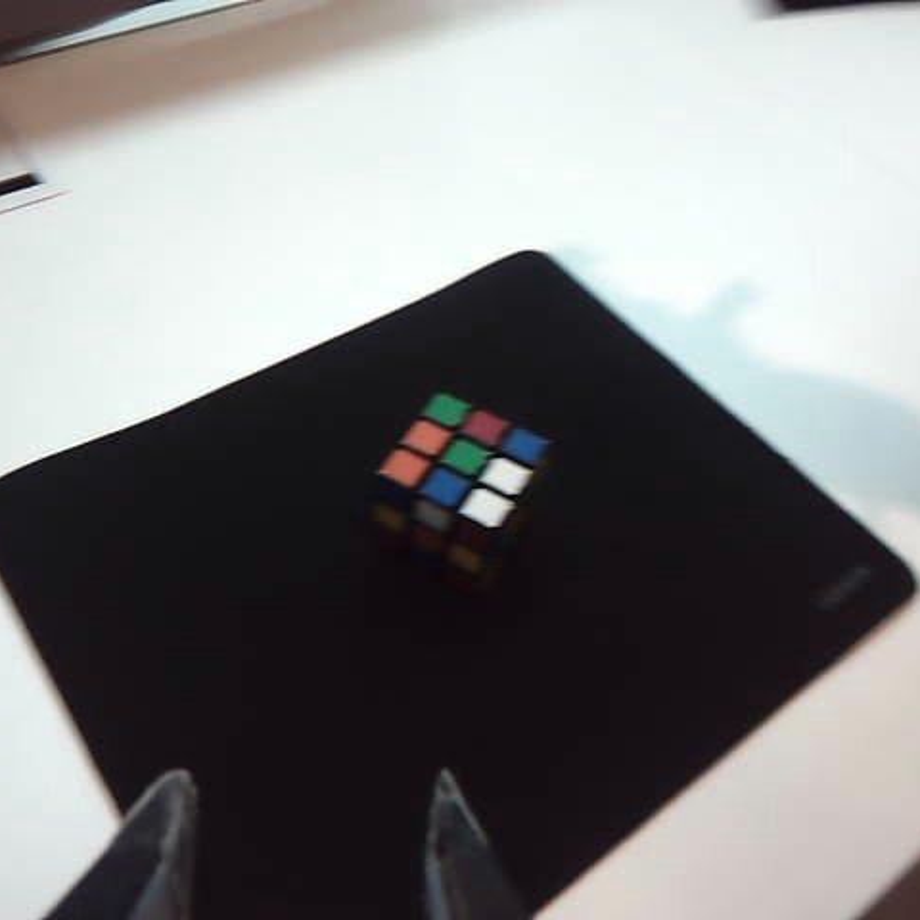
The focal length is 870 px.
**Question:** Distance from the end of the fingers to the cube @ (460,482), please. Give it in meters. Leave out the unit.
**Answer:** 0.274

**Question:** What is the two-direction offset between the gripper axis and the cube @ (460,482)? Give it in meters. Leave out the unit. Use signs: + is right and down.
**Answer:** 0.034, 0.105

